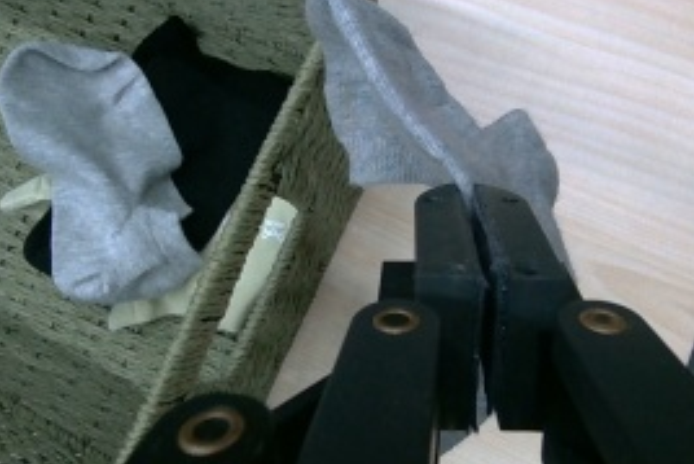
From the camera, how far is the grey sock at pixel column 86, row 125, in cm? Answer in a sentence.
Its depth is about 27.5 cm.
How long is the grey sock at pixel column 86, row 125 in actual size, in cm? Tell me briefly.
Probably 13.3 cm.
